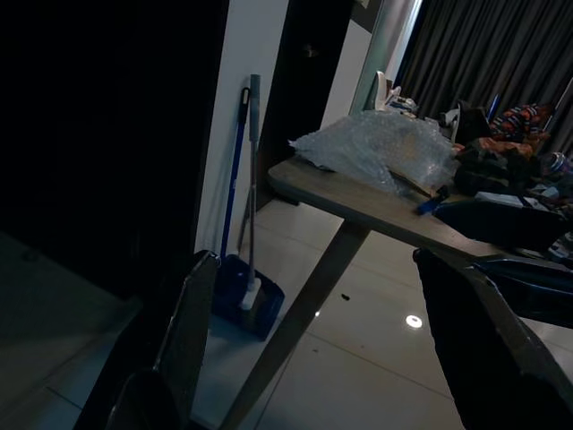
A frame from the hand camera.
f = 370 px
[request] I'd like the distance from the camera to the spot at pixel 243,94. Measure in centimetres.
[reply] 101.9 centimetres
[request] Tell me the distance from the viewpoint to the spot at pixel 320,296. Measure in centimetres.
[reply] 59.9 centimetres
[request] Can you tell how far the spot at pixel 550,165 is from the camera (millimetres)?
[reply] 666 millimetres
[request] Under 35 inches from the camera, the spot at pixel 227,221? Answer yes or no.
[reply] no
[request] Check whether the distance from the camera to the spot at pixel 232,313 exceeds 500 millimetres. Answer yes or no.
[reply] yes
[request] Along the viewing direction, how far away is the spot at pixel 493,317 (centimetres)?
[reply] 7.3 centimetres
